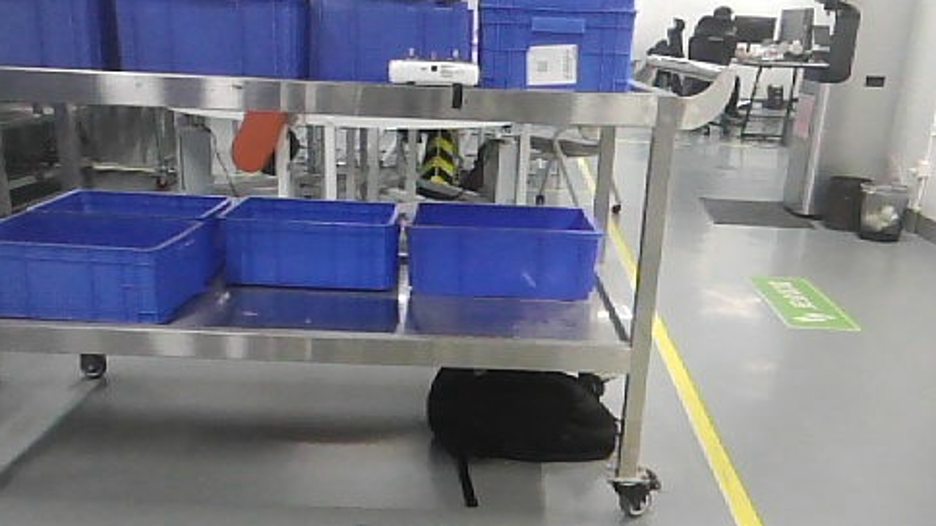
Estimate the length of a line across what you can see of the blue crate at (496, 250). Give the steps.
Real size: about 44.7 cm
Edge pixels: (408, 247), (597, 255)
Size in the image = sqrt((597 - 408)^2 + (255 - 247)^2) = 189 px
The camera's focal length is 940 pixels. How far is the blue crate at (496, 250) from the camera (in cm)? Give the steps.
Distance = focal length * real size / size in the image = 940 * 44.7 / 189 = 222.3 cm
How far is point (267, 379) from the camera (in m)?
2.720
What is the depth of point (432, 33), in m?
1.853
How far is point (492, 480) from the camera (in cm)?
217.1
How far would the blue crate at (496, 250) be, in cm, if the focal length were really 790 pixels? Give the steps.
Distance = focal length * real size / size in the image = 790 * 44.7 / 189 = 186.8 cm
